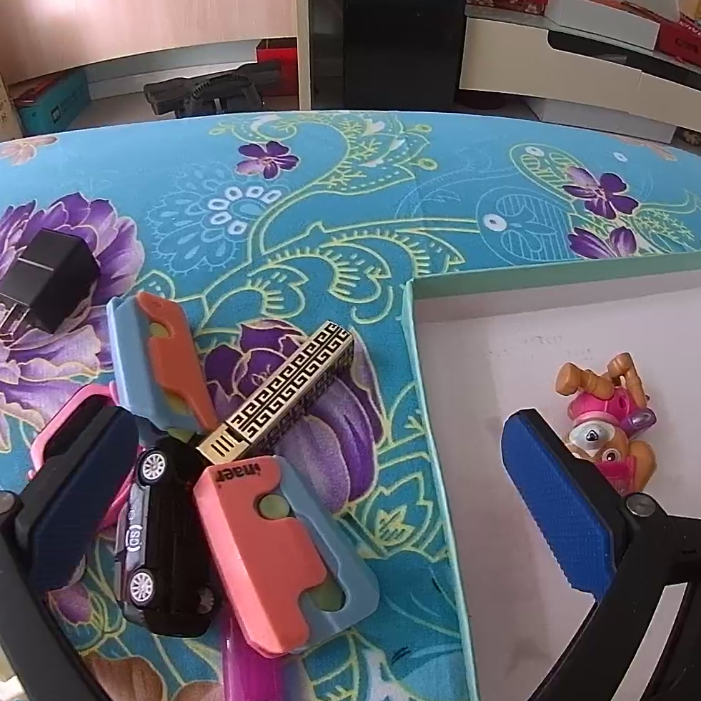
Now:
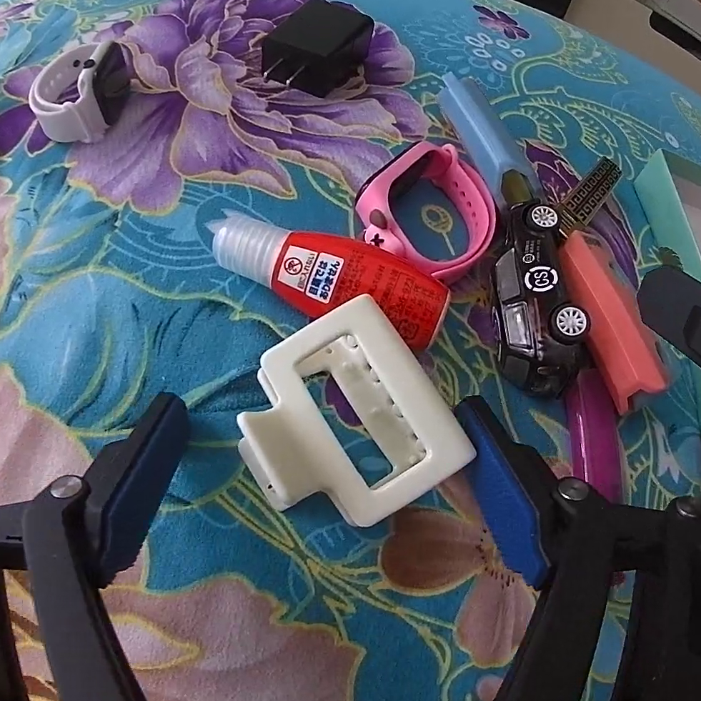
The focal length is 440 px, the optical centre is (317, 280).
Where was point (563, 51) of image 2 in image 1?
[341, 165]
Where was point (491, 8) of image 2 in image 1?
[260, 141]
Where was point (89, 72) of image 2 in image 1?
out of view
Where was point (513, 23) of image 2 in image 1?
[282, 151]
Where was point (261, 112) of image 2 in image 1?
[2, 364]
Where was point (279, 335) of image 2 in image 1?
out of view
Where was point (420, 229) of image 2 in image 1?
hidden
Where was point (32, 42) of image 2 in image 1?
out of view
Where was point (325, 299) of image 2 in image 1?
out of view
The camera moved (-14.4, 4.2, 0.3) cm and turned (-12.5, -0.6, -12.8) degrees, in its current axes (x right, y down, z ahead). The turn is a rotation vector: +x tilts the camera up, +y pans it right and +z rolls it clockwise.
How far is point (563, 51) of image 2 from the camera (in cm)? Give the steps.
In image 1: (341, 165)
Lens distortion: too large to triangulate
Depth by eye ~ 26.2 cm
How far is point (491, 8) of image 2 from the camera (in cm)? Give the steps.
In image 1: (260, 141)
Lens distortion: too large to triangulate
Depth by eye ~ 27.8 cm
